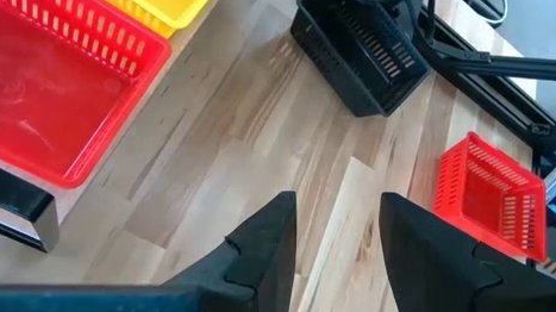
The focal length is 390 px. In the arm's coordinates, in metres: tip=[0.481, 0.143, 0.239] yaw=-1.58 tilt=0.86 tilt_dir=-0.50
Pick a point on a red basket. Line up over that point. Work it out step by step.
Red basket: pixel (26, 75)
Going straight down, the gripper lands at: (176, 269)
Gap right in the image: about -0.129 m
Gap up in the image: about 0.131 m
Image right, in the arm's axes = (cos(yaw), sin(yaw)) = (cos(-1.58), sin(-1.58)) = (-0.009, -1.000)
Image up, in the arm's axes = (-sin(yaw), cos(yaw)) = (1.000, -0.009)
Move = gap right * image right + gap up * image up = -0.129 * (-0.009, -1.000) + 0.131 * (1.000, -0.009) = (0.132, 0.128) m
New position = tip + move = (0.481, 0.143) + (0.132, 0.128) = (0.613, 0.271) m
Length of the move = sqrt(0.132^2 + 0.128^2) = 0.184 m
Lined up already (within 0.02 m)? 0.184 >= 0.02, so no
